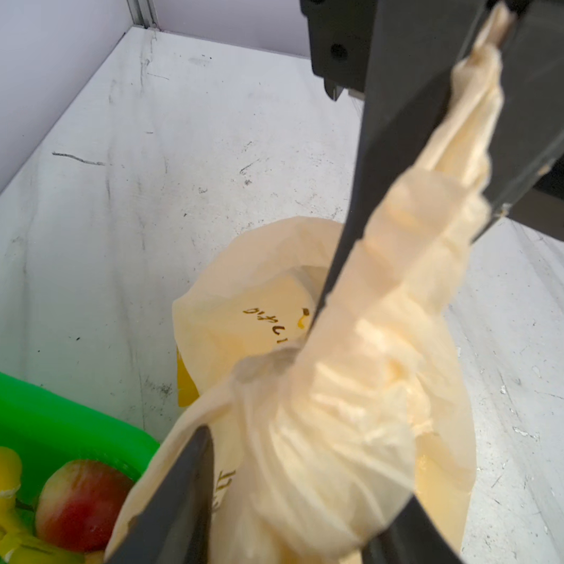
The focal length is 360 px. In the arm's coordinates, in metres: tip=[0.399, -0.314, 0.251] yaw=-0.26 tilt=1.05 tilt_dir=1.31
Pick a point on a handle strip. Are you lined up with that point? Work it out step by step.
Handle strip: at (470, 111)
Where the gripper would land, going straight down: (282, 483)
Gap right in the picture ≈ 0.032 m
Gap up in the picture ≈ 0.040 m
Picture right, in the arm's axes = (cos(yaw), sin(yaw)) = (cos(-0.26), sin(-0.26)) = (0.966, -0.257)
Picture up, in the arm's axes = (-sin(yaw), cos(yaw)) = (0.257, 0.966)
Move = gap right × picture right + gap up × picture up = 0.032 × (0.966, -0.257) + 0.040 × (0.257, 0.966) = (0.041, 0.030) m
Target = tip + move = (0.399, -0.314) + (0.041, 0.030) = (0.440, -0.284) m
Length of the move = √(0.041² + 0.030²) = 0.051 m
Lined up (within 0.02 m)? 0.051 ≥ 0.02, so no
